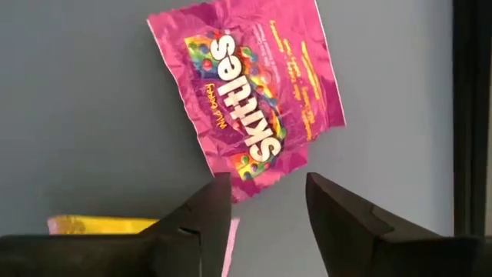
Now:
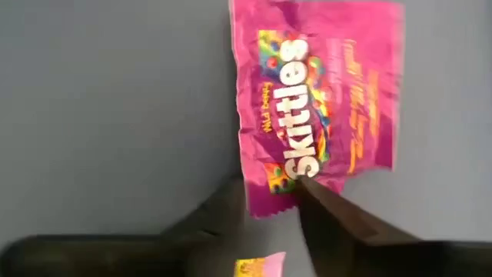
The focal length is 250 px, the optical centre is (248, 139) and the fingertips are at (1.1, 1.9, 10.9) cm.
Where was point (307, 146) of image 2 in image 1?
[263, 129]
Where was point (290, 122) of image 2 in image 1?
[242, 113]
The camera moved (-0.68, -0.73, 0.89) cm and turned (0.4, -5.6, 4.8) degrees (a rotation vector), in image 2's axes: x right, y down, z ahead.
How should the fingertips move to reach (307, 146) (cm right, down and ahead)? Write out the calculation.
Same point in image 1: (263, 129)
Lens distortion: small
Without the rotation = (263, 129) rotated by (-0.4, 5.6, -4.8) degrees = (287, 128)
Parallax in x = 287 - 307 = -20 px
Pixels from centre = 287 - 248 = 39 px
Depth = (focal length * move right - pixels from centre * move ahead) / parallax = (250 * (-0.68) - 39 * 0.89) / (-20) = (-170 - 34.71) / (-20) = -204.71 / (-20) = 10.2 cm
Right of the camera = (x - centre x) * depth / focal length = (307 - 248) * 10.2 / 250 = 2.4 cm
Down from the camera = (y - centre y) * depth / focal length = (146 - 139) * 10.2 / 250 = 0.3 cm
From the fingertips = (right, down, depth) - fingertips = (2.4, 0.3, 10.2) - (1.1, 1.9, 10.9) = (1.3, -1.6, -0.7) cm
Between the fingers? maybe
